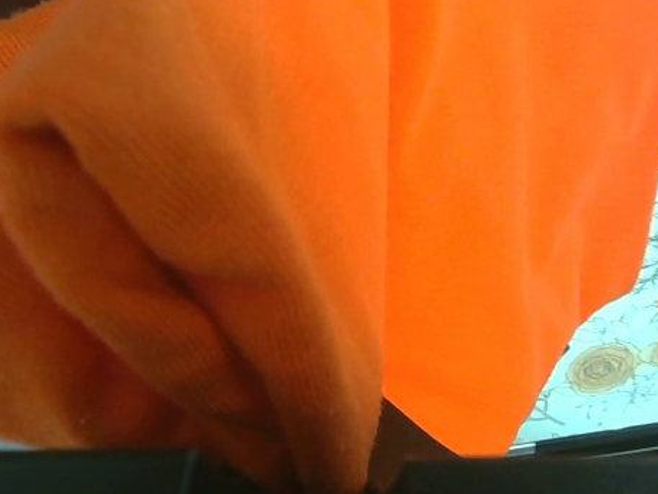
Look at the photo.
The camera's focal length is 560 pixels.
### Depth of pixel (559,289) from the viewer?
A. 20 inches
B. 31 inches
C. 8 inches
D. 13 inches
C.

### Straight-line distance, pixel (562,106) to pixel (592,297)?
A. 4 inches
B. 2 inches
A.

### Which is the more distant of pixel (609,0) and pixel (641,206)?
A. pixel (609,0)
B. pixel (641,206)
B.

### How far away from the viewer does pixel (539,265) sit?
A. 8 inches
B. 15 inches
A.

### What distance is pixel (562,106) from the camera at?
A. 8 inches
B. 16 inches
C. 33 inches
A.

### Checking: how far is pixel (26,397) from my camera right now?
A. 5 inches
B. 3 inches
B.

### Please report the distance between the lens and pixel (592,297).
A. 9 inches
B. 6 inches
A.

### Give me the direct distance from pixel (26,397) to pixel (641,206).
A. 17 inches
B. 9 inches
B.

